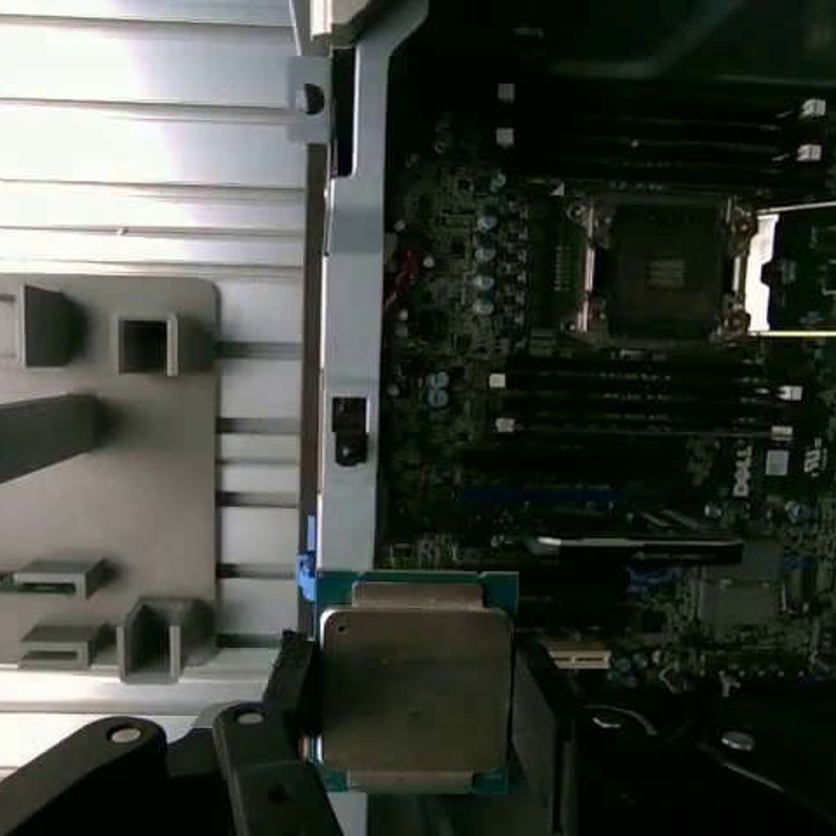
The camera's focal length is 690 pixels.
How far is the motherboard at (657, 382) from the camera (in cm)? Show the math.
True size ≈ 30.5 cm
Edge pixels: (650, 681), (664, 91)
Size in the image = √((664 - 650)² + (681 - 91)²) = 590 px
Depth = focal length · true size / size in the image = 690 · 30.5 / 590 = 35.7 cm
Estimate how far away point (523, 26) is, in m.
0.29
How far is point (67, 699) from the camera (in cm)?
37.6
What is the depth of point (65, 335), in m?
0.35
